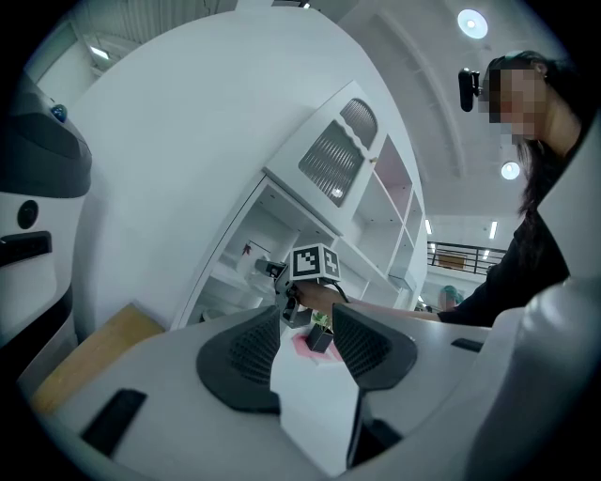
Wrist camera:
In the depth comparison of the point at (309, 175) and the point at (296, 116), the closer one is the point at (309, 175).
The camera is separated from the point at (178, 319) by 237 millimeters.
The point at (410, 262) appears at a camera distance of 805 millimeters.
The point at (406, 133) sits 1249 millimeters from the camera.
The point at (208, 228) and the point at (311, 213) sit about 257 millimeters from each other.
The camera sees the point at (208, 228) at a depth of 267 millimeters.
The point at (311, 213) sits 385 millimeters from the camera.
